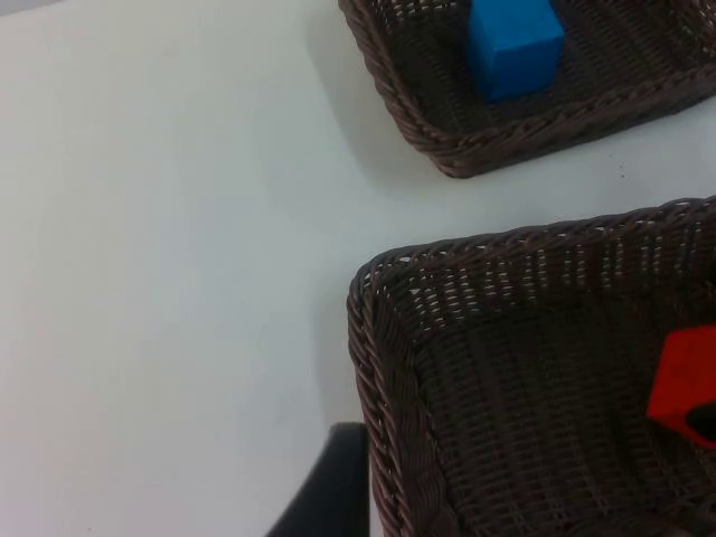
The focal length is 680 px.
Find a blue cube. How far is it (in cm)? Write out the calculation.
Position in the image: (515, 46)
Edge pixels: (468, 50), (561, 50)
Span in the image = 561 - 468 = 93 px
Real span ≈ 6.5 cm
Distance from the camera = focal length * real span / span in the image = 680 * 6.5 / 93 = 47.5 cm
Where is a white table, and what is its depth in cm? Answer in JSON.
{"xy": [169, 247], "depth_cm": 47.1}
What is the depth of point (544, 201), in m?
0.479
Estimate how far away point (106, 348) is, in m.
0.437
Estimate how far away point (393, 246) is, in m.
0.467
